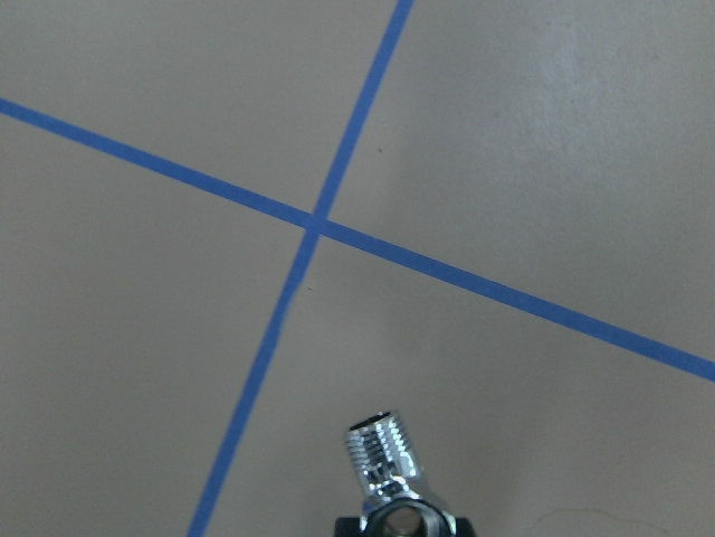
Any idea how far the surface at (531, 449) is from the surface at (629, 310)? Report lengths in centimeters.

Approximately 9.7 cm.

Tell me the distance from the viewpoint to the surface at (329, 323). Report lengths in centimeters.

It's 31.8 cm away.

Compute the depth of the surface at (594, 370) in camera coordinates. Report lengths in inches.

Approximately 11.6 in.

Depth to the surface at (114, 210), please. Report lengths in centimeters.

About 34.4 cm.

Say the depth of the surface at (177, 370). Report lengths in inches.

About 12.8 in from the camera.

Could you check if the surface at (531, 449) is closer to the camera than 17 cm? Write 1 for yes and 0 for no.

0

